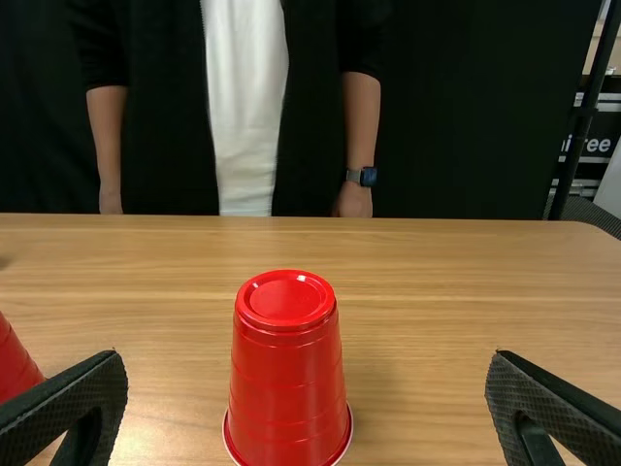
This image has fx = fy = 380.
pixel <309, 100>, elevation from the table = 179 millimetres.
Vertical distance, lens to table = 247 millimetres.
